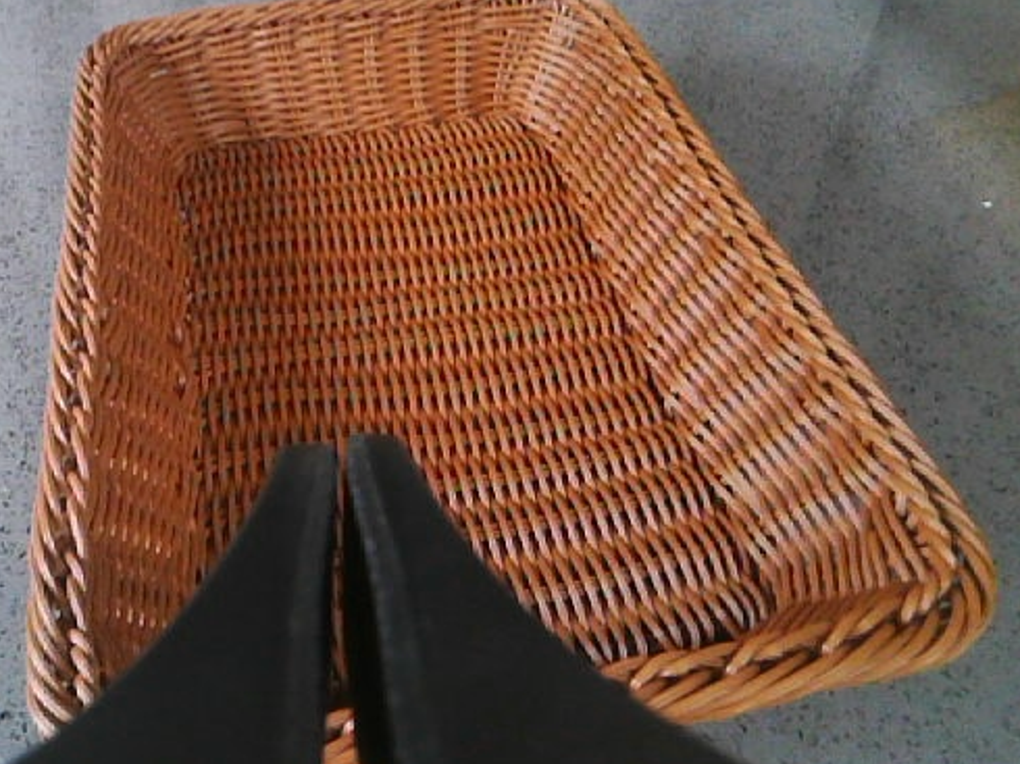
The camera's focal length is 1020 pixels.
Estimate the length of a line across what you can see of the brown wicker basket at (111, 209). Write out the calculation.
Actual size ≈ 24.2 cm
Edges: (52, 361), (850, 345)
Size in pixels = √((850 - 52)² + (361 - 345)²) = 798 px
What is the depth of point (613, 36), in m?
0.448
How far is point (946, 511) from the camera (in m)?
0.270
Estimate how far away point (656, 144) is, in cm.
40.5
